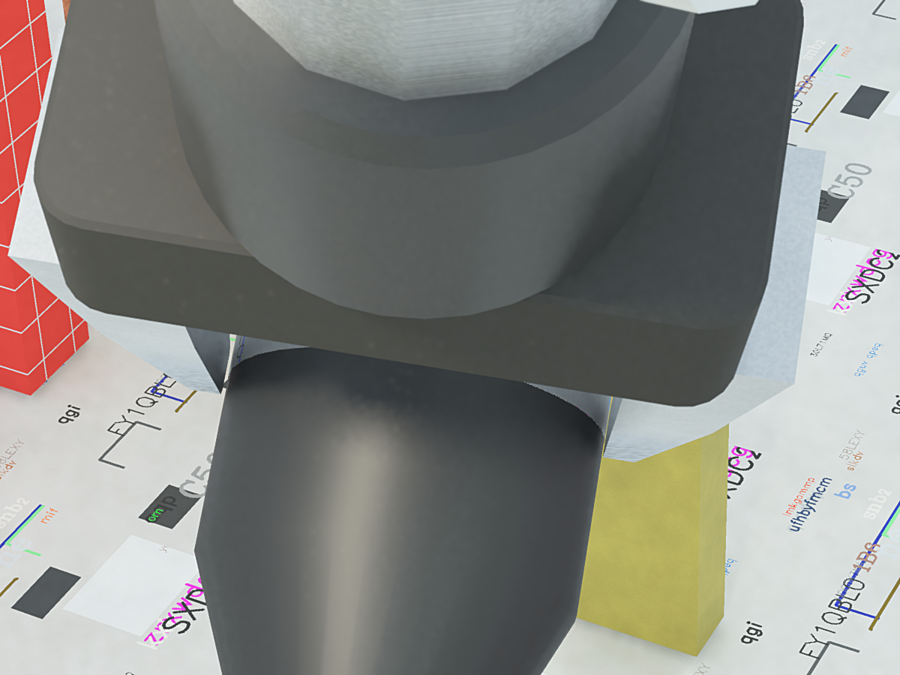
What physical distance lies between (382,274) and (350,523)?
0.150m

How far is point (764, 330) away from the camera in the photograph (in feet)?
1.561

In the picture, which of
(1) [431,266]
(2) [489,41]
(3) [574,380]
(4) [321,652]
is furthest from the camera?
(4) [321,652]

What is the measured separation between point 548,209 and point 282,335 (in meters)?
0.082

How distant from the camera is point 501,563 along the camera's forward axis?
554 mm

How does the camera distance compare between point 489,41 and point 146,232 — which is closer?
point 489,41

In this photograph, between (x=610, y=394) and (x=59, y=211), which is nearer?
(x=59, y=211)

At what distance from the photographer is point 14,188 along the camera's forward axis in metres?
2.065

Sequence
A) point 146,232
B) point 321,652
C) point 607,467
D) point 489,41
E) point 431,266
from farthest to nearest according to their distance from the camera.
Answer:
point 607,467 → point 321,652 → point 146,232 → point 431,266 → point 489,41

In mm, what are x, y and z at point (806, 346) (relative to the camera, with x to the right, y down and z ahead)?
(260, 7, 2177)

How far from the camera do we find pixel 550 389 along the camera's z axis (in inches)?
22.36

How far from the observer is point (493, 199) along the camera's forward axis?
38.1cm

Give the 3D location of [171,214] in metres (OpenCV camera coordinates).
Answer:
(-0.040, -0.018, 0.430)

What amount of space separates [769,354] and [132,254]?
0.345 feet

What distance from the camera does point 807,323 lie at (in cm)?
219.9

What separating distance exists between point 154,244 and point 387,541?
0.131 meters

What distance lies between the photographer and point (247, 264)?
43.3 centimetres

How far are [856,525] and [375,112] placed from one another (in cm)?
167.9

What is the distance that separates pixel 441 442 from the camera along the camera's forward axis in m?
0.555

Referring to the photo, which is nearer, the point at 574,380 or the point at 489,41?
the point at 489,41

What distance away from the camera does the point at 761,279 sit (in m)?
0.429

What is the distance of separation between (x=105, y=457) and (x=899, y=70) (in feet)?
2.572

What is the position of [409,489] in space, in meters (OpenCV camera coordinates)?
(-0.007, 0.028, 0.551)
